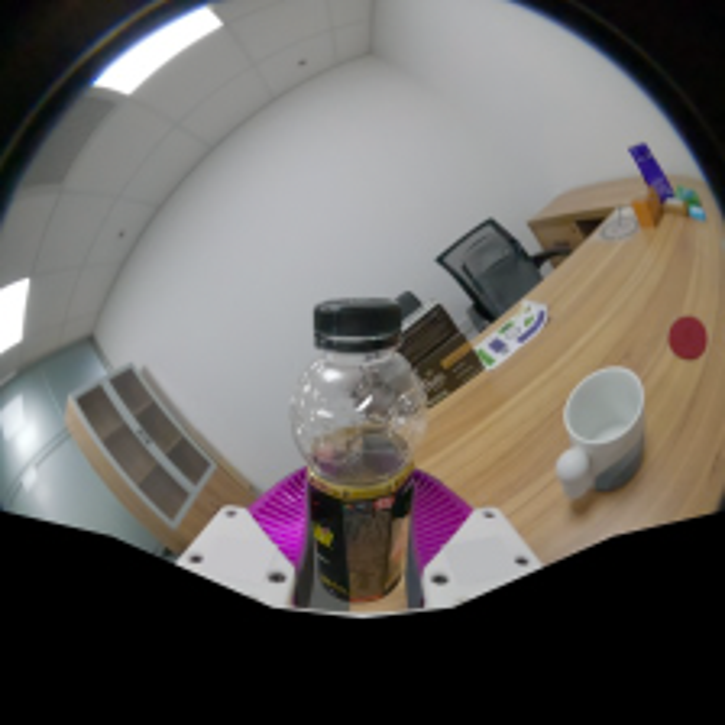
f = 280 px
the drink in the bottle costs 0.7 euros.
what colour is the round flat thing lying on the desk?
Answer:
it's dark red.
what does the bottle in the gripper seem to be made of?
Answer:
clear plastic
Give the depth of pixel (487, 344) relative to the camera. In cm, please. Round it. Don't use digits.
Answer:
sixty-one centimetres
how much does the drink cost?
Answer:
it costs 0.7 euros.
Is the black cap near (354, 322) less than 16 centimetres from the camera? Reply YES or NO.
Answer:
YES
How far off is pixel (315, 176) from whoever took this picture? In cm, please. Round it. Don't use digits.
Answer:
one hundred forty-eight centimetres
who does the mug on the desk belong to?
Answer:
i can't tell who owns the mug from a photo.
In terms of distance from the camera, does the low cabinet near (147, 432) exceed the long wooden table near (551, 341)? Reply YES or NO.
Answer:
YES
